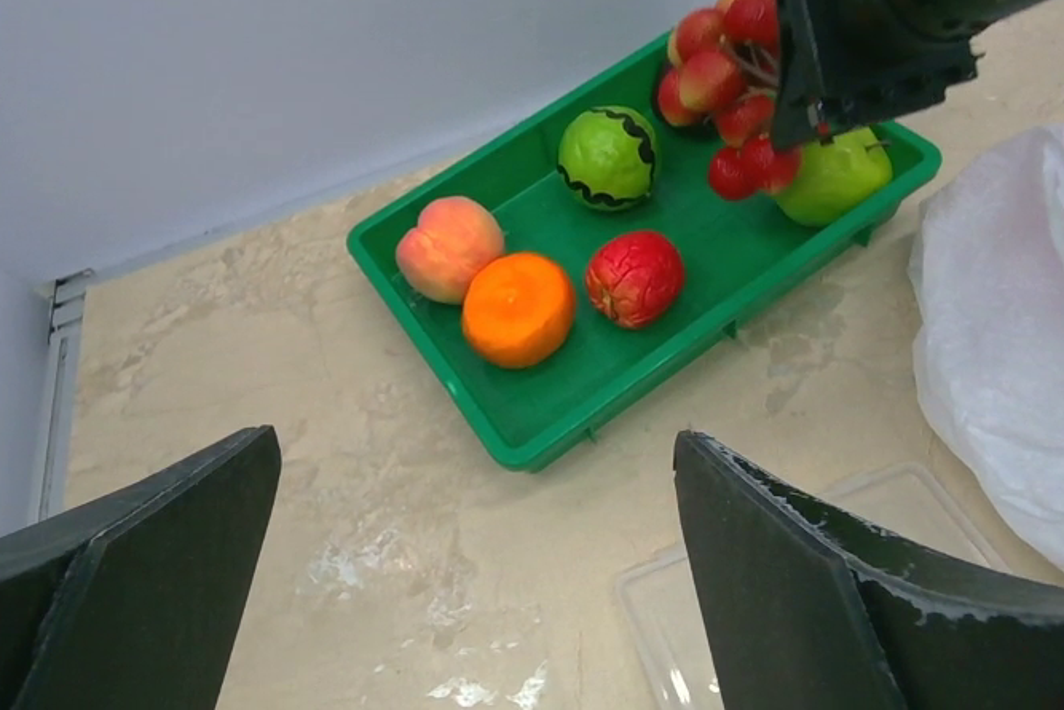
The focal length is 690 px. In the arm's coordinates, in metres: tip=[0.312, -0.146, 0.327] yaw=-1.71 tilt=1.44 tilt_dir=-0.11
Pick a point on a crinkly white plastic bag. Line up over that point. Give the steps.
Crinkly white plastic bag: pixel (1042, 367)
Going straight down, the gripper lands at: (609, 661)
Error right in the image ≈ 0.239 m
Error up in the image ≈ 0.113 m
Image right, in the arm's axes = (cos(yaw), sin(yaw)) = (cos(-1.71), sin(-1.71)) = (-0.139, -0.990)
Image up, in the arm's axes = (-sin(yaw), cos(yaw)) = (0.990, -0.139)
Move = error right × image right + error up × image up = 0.239 × (-0.139, -0.990) + 0.113 × (0.990, -0.139) = (0.079, -0.252) m
New position = tip + move = (0.312, -0.146) + (0.079, -0.252) = (0.391, -0.398) m
Length of the move = √(0.079² + (-0.252)²) = 0.264 m
Lined up already (within 0.02 m)? 0.264 ≥ 0.02, so no
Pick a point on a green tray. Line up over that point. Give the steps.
Green tray: pixel (535, 407)
Going straight down, the gripper lands at: (609, 661)
Error right in the image ≈ -0.038 m
Error up in the image ≈ 0.166 m
Image right, in the arm's axes = (cos(yaw), sin(yaw)) = (cos(-1.71), sin(-1.71)) = (-0.139, -0.990)
Image up, in the arm's axes = (-sin(yaw), cos(yaw)) = (0.990, -0.139)
Move = error right × image right + error up × image up = -0.038 × (-0.139, -0.990) + 0.166 × (0.990, -0.139) = (0.170, 0.015) m
New position = tip + move = (0.312, -0.146) + (0.170, 0.015) = (0.482, -0.131) m
Length of the move = √(0.170² + 0.015²) = 0.171 m
Lined up already (within 0.02 m)? 0.171 ≥ 0.02, so no
